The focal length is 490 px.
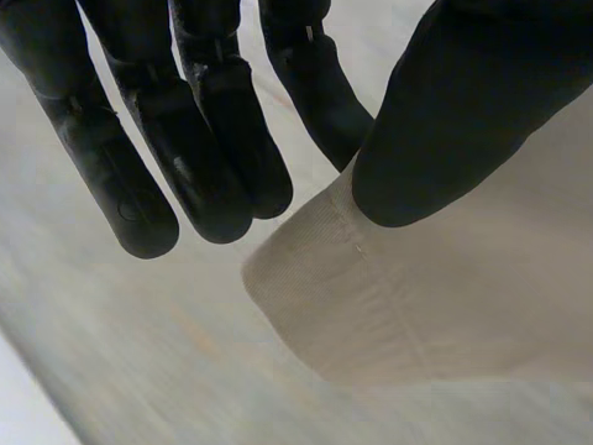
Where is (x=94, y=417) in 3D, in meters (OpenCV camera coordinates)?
(-0.281, 0.271, 0.647)

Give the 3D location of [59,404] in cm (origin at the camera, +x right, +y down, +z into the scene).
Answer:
(-33.7, 26.0, 66.1)

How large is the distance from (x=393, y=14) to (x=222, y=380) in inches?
22.49

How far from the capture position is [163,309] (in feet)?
2.205

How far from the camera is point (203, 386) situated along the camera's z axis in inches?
24.93

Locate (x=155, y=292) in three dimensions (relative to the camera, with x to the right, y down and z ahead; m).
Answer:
(-0.202, 0.100, 0.681)

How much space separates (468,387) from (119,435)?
46.0 centimetres

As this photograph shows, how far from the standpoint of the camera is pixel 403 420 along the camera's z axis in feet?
1.903

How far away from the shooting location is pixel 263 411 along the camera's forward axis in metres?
0.612

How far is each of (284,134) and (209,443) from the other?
431mm

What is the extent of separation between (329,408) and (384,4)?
573mm

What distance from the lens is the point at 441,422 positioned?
1.877ft

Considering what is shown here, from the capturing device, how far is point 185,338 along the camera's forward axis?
65.6cm

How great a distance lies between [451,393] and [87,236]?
0.553 m

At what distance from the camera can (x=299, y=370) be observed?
61.8 cm

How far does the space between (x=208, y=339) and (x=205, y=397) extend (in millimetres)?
76

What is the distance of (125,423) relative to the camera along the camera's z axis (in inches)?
25.09

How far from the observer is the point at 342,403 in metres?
0.598
